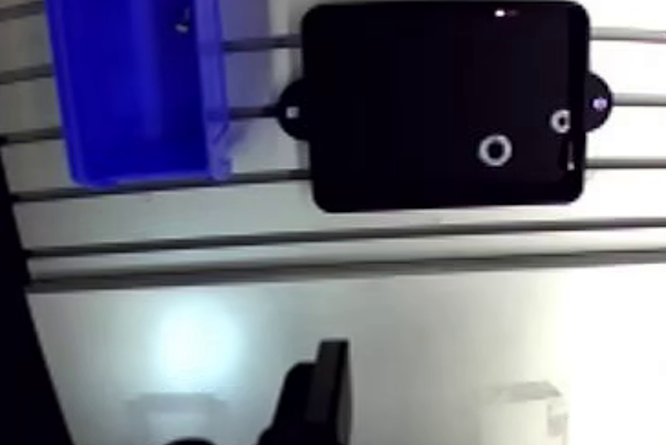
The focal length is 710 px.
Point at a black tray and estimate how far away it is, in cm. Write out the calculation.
Location: (396, 85)
Endpoints: (440, 1), (445, 208)
Size in pixels = √((445 − 440)² + (208 − 1)²) = 207 px
True size ≈ 15.0 cm
Depth = focal length × true size / size in pixels = 710 × 15.0 / 207 = 51.4 cm
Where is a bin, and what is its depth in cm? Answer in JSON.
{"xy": [130, 160], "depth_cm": 46.6}
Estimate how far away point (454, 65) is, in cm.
47.6
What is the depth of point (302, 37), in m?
0.454
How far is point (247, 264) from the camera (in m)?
0.544
